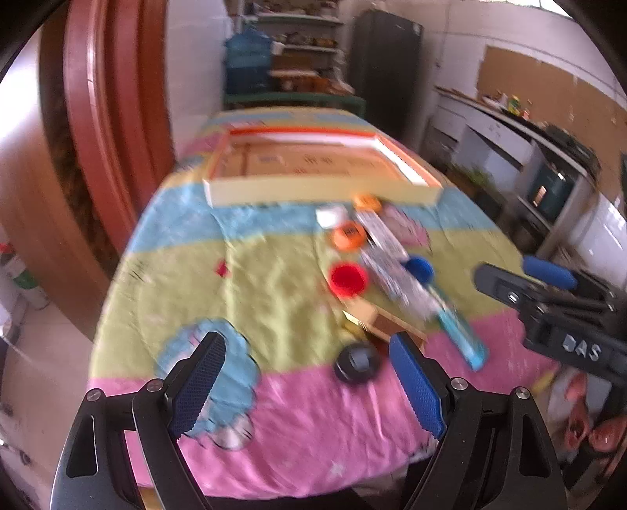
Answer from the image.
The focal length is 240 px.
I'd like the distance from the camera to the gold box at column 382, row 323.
15.3 centimetres
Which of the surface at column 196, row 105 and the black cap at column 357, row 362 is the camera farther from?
the surface at column 196, row 105
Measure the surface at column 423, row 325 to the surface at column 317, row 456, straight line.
12.3 centimetres
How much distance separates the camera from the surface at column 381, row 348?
15.5 centimetres
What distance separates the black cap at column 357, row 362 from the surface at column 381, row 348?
2.5 centimetres
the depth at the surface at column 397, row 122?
212.9 centimetres
